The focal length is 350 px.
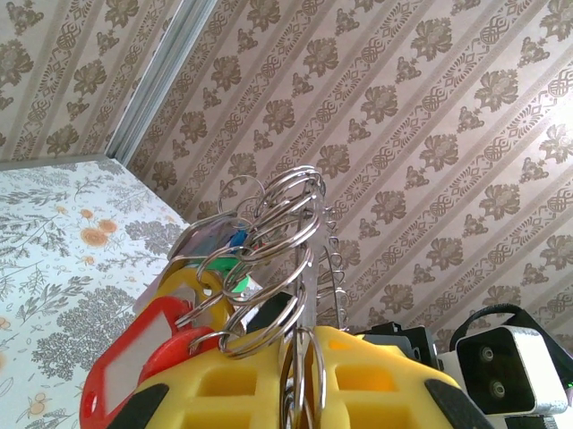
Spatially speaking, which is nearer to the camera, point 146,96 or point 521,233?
point 521,233

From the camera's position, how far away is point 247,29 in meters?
0.679

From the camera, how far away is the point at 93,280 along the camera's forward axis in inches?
19.35

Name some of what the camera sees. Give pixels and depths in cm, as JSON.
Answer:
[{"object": "wall", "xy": [548, 134], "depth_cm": 58.7}]

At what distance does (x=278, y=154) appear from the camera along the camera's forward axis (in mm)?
720

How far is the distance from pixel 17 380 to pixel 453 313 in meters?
0.700

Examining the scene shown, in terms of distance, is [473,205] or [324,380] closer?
[324,380]

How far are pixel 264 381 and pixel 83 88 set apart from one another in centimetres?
70.7

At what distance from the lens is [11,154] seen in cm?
58.3

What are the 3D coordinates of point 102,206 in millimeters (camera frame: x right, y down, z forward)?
(-335, -16, 621)

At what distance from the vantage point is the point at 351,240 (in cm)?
72.0

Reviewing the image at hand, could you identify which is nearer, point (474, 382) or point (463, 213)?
point (474, 382)

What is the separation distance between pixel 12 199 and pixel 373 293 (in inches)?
25.81

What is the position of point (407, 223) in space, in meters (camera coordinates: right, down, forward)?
(0.232, 0.017, 0.683)

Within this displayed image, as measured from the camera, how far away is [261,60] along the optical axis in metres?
0.685

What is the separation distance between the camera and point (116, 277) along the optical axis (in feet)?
1.706

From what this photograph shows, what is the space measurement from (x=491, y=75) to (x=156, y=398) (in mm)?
699

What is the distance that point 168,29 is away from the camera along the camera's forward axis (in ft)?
2.259
